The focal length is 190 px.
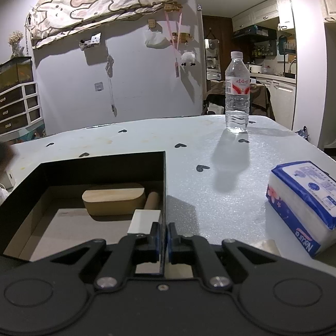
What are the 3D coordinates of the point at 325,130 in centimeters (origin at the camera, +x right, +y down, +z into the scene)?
(134.8, -34.9, 121.8)

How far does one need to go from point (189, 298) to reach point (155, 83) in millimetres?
1225

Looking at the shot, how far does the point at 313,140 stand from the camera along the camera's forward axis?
1.348 metres

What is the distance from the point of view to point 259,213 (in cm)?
22.6

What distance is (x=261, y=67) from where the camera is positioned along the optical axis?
2243mm

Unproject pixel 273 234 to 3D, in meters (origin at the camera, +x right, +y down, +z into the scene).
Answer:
(0.125, 0.076, 0.192)

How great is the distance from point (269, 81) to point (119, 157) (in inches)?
92.77

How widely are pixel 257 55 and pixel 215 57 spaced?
74.2 centimetres

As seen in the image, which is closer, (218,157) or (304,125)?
(218,157)

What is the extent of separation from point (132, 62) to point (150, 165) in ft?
3.455

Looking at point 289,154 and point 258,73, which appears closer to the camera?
point 289,154

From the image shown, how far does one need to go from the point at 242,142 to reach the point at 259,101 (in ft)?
2.809

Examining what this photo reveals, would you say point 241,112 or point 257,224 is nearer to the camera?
point 257,224

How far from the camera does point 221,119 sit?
2.036 ft

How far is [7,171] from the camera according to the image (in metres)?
0.318

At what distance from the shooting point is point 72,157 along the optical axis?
43.2 centimetres

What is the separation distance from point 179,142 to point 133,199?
0.259m

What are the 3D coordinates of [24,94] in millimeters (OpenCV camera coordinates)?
(-888, -480, 890)

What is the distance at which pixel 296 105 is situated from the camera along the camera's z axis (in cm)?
153.5

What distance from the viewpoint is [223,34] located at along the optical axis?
263.2cm

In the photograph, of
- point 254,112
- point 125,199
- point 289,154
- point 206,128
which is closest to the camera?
point 125,199

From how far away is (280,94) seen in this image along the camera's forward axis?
1.767 metres

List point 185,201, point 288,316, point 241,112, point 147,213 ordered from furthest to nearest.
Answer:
point 241,112
point 185,201
point 147,213
point 288,316
